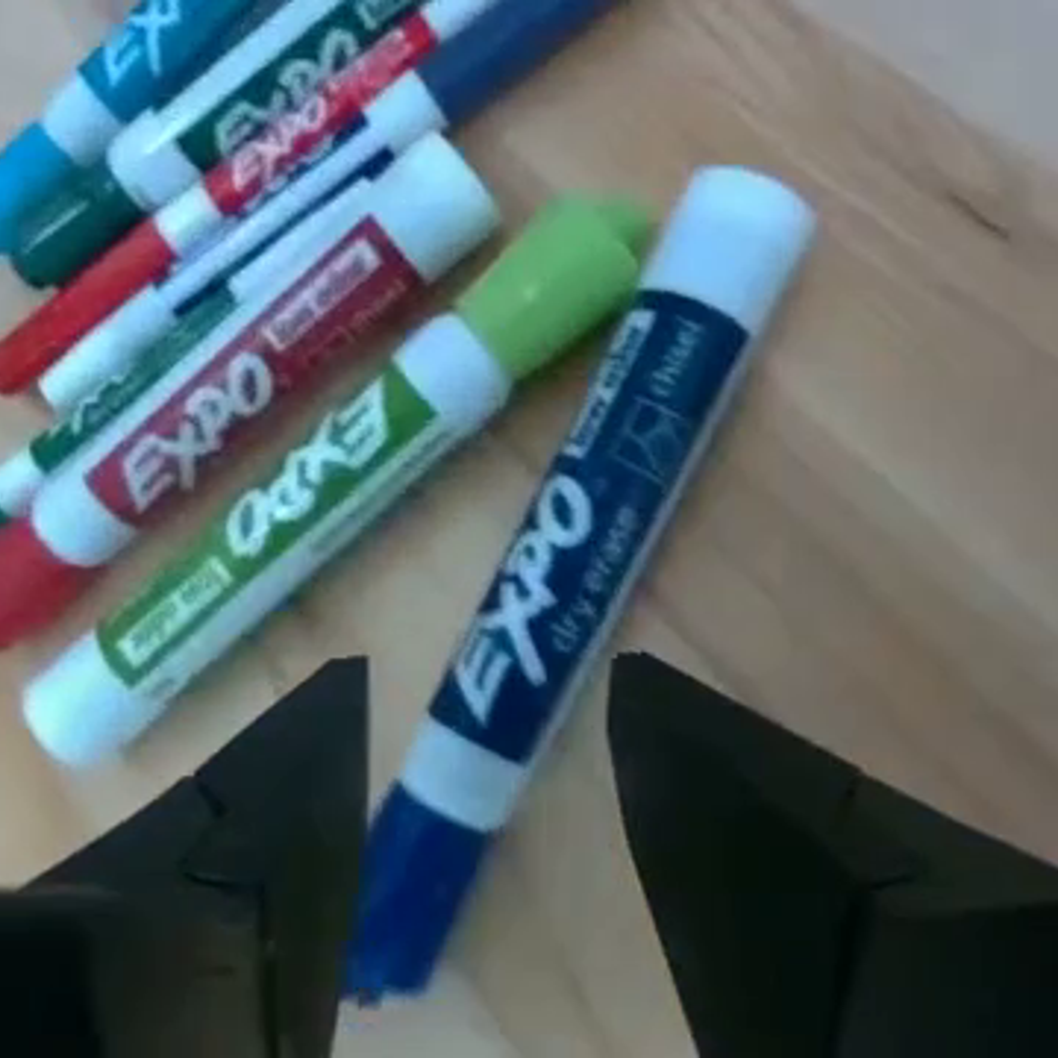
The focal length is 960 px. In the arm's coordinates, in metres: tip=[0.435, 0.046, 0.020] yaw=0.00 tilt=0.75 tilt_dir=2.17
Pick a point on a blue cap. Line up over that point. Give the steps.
Blue cap: pixel (427, 877)
Where the gripper would land: (546, 712)
Error right in the image ≈ -0.018 m
Error up in the image ≈ -0.021 m
Image right, in the arm's axes = (cos(yaw), sin(yaw)) = (cos(0.00), sin(0.00)) = (1.000, 0.000)
Image up, in the arm's axes = (-sin(yaw), cos(yaw)) = (0.000, 1.000)
Move = error right × image right + error up × image up = -0.018 × (1.000, 0.000) + (-0.021) × (0.000, 1.000) = (-0.018, -0.021) m
Goal = tip + move = (0.435, 0.046) + (-0.018, -0.021) = (0.417, 0.025) m
Distance to move = √((-0.018)² + (-0.021)²) = 0.028 m
Lined up before the move (within 0.02 m)? 0.028 ≥ 0.02, so no
